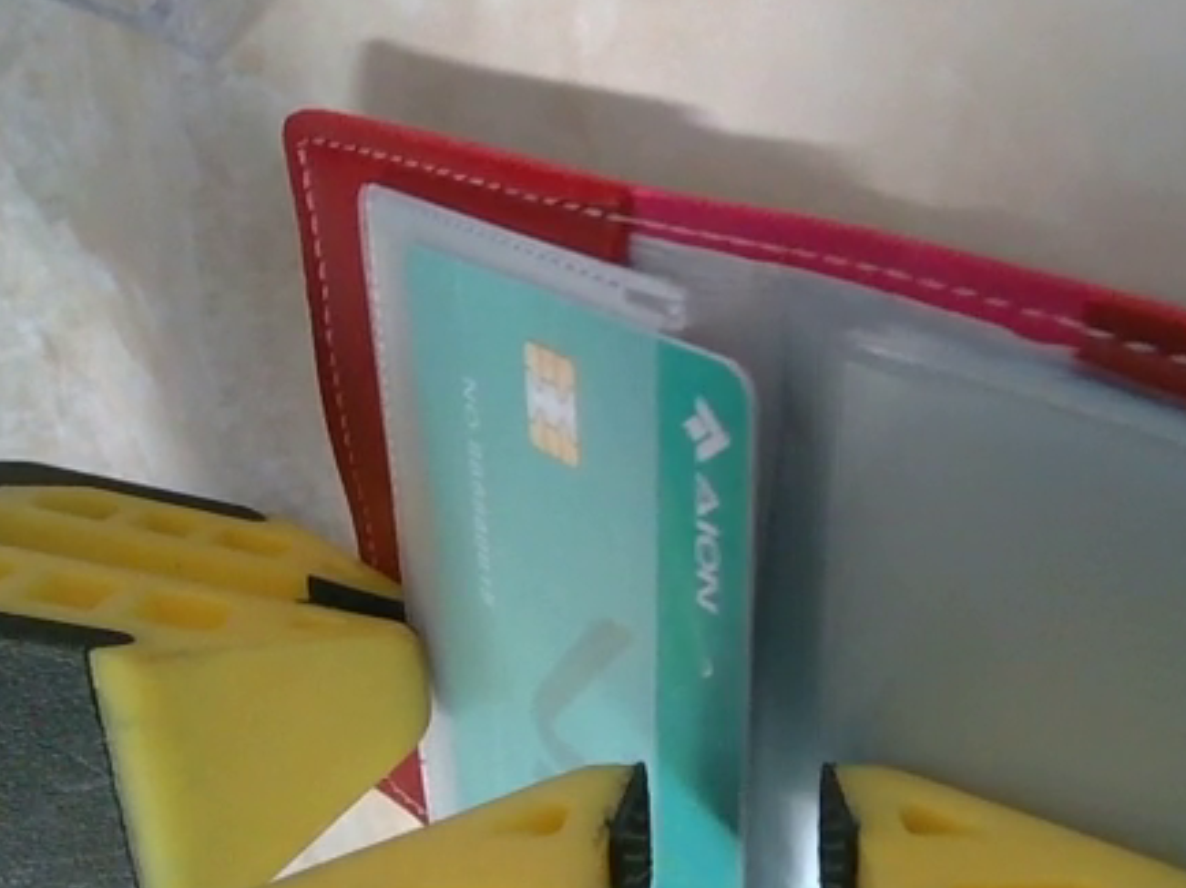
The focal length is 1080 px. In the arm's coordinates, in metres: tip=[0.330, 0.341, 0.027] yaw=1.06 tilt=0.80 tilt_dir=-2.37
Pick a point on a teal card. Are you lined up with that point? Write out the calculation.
Teal card: at (553, 566)
Where the gripper would land if lowered vertically: (819, 765)
Offset right in the picture ≈ -0.029 m
Offset up in the picture ≈ 0.015 m
Picture right, in the arm's axes = (cos(yaw), sin(yaw)) = (cos(1.06), sin(1.06)) = (0.489, 0.872)
Picture up, in the arm's axes = (-sin(yaw), cos(yaw)) = (-0.872, 0.489)
Move = offset right × picture right + offset up × picture up = -0.029 × (0.489, 0.872) + 0.015 × (-0.872, 0.489) = (-0.027, -0.018) m
Goal = tip + move = (0.330, 0.341) + (-0.027, -0.018) = (0.303, 0.323) m
Length of the move = √((-0.027)² + (-0.018)²) = 0.032 m
Lined up (within 0.02 m)? 0.032 ≥ 0.02, so no
